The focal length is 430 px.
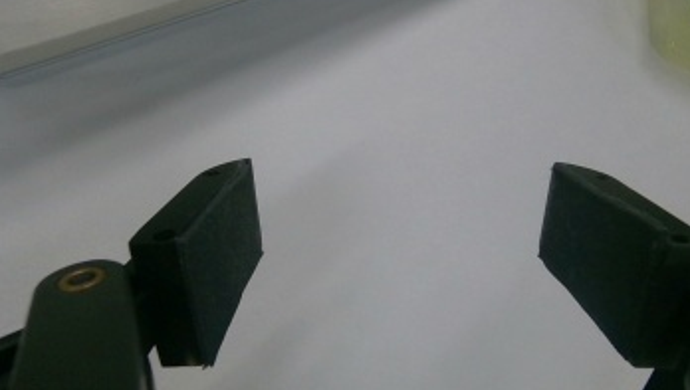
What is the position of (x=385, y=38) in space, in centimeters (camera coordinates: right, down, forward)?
(2.6, -9.9, 27.1)

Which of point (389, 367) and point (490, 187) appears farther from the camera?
point (490, 187)

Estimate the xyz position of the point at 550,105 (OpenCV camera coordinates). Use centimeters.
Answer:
(13.8, -6.0, 28.2)

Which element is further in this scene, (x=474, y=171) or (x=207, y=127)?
(x=474, y=171)

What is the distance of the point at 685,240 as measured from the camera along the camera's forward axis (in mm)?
70

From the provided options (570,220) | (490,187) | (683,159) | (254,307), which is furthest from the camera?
(683,159)

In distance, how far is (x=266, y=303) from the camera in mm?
178

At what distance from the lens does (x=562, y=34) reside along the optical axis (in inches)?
12.82

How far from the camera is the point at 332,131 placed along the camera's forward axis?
0.227 meters

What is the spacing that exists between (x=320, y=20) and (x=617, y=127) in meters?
0.216

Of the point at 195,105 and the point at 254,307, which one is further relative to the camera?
the point at 195,105

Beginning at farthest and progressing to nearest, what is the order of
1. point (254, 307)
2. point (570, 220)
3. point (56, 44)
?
point (56, 44)
point (254, 307)
point (570, 220)

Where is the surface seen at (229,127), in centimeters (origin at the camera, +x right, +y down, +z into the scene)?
(-5.6, -3.3, 21.3)

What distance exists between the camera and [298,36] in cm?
25.3

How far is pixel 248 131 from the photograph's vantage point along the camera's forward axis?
21.4 centimetres

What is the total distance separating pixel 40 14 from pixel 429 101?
0.645 ft

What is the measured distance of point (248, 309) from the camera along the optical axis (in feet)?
0.575

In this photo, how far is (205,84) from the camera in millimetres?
221

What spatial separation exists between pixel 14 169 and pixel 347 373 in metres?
0.156

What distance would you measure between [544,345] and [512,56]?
0.197m

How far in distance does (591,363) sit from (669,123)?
214 millimetres

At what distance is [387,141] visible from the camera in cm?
23.3

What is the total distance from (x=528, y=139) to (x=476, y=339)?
5.29 inches
